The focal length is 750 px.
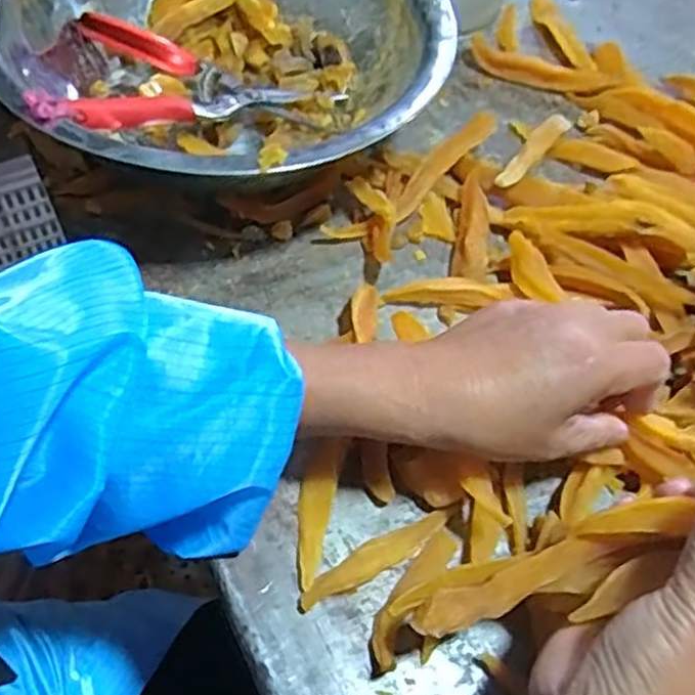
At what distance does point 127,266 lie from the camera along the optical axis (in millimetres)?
321

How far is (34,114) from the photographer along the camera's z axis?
378mm

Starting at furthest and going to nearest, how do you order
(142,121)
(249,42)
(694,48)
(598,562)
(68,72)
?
(694,48)
(249,42)
(68,72)
(142,121)
(598,562)

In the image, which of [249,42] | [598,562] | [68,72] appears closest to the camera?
[598,562]

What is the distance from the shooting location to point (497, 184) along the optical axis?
481 mm

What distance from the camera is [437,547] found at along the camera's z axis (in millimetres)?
371

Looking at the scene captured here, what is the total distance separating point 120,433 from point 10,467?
0.05 m

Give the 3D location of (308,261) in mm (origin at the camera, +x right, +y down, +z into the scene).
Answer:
(-25, -50, 455)

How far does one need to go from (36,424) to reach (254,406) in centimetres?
8.6

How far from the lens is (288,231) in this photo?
0.46 m

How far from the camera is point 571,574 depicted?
320 mm

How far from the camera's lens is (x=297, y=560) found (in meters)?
0.35

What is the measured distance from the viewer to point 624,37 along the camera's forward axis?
24.26 inches

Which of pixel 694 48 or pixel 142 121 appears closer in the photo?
pixel 142 121

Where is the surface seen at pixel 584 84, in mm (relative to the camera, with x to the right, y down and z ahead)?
(160, -178, 560)

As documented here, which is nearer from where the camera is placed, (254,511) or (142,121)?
(254,511)

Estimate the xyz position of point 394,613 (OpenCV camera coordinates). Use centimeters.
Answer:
(2.1, 12.4, 34.2)

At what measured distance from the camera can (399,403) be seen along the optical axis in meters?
0.33

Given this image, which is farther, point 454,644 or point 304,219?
point 304,219

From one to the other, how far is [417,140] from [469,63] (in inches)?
3.28

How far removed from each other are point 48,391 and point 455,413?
6.69 inches

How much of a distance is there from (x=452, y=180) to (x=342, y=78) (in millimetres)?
110

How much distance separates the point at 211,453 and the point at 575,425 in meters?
0.17
